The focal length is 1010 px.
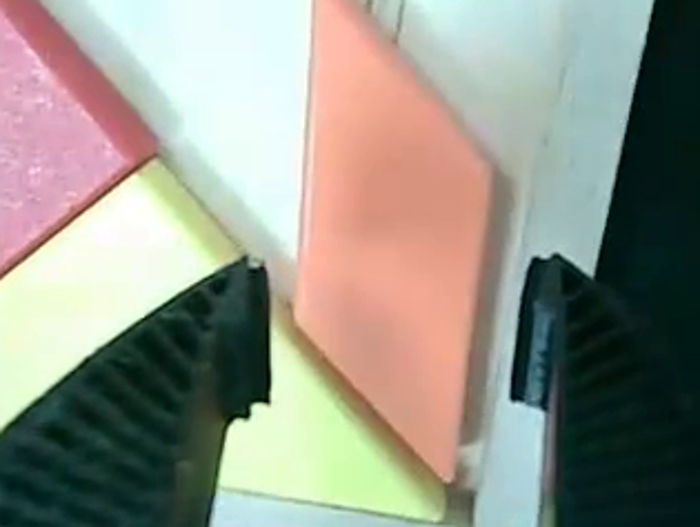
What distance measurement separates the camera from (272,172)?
0.141m

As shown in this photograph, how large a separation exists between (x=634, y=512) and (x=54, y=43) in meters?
0.093

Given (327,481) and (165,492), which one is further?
(327,481)

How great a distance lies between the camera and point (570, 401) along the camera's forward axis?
102 mm

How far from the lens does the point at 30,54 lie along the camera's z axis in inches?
5.25

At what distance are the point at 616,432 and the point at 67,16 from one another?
88mm

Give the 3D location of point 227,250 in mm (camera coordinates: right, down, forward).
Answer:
(-18, -2, 147)

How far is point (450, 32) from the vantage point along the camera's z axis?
0.427ft

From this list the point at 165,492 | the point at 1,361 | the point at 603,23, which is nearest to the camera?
the point at 165,492

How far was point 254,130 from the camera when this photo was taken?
139mm

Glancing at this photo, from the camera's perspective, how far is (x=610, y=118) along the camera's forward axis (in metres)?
0.131

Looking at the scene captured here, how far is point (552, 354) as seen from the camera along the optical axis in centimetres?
11.3

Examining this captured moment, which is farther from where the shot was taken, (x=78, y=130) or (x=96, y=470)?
(x=78, y=130)

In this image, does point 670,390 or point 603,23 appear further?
point 603,23

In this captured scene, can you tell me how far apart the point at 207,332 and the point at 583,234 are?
0.178ft

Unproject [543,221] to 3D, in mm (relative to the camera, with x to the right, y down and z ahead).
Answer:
(26, -6, 138)

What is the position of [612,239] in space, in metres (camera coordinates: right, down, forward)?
(0.036, -0.003, 0.140)

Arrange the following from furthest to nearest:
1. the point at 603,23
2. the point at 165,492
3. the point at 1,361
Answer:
the point at 1,361, the point at 603,23, the point at 165,492

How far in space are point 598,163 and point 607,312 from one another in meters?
0.026

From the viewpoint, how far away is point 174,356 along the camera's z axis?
0.363 ft

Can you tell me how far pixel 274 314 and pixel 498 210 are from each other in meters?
0.037

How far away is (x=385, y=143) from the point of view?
13.5 cm
